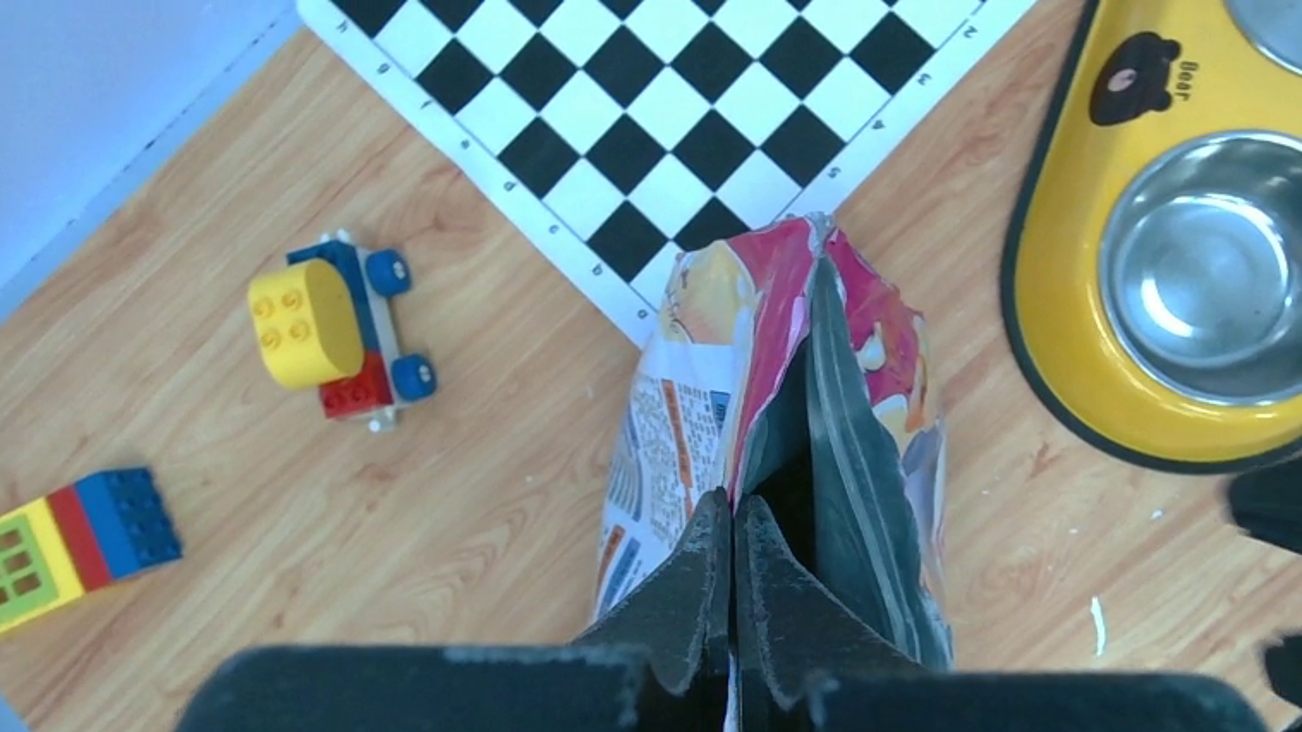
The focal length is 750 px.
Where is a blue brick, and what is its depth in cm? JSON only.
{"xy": [119, 494], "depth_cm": 44.2}
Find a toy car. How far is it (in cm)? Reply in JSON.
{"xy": [316, 301], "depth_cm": 37.6}
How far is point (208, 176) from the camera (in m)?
0.463
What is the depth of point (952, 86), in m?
0.426
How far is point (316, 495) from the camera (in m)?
0.460
